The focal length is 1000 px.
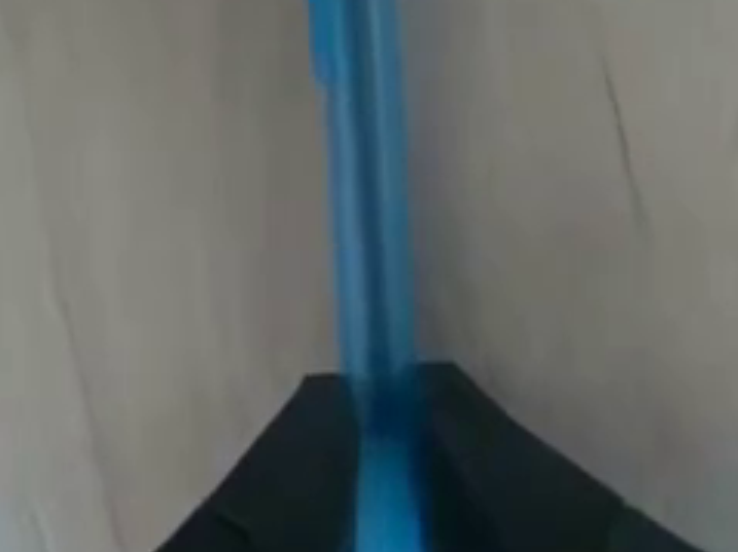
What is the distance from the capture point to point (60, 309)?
0.08 meters

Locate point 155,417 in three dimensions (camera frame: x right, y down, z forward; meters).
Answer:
(-0.017, 0.011, 0.079)

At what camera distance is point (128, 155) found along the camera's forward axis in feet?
0.26

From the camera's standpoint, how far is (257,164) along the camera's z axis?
0.253 feet

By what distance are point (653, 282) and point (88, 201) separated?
0.145 feet

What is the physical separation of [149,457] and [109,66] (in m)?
0.03

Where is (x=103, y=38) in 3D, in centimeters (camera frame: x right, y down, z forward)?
(-2.1, -1.9, 7.8)

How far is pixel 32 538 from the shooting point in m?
0.08

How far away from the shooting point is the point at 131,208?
0.257 feet

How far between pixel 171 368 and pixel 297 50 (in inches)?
1.05

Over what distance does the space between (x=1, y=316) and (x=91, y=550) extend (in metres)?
0.02

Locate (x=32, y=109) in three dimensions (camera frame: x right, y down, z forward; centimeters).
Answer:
(-2.7, -1.3, 7.9)

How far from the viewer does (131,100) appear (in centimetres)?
7.8

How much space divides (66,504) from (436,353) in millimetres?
33

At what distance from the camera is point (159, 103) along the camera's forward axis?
0.254ft

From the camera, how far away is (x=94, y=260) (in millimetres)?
79

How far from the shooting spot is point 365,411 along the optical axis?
8.0 centimetres

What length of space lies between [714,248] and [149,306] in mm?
43
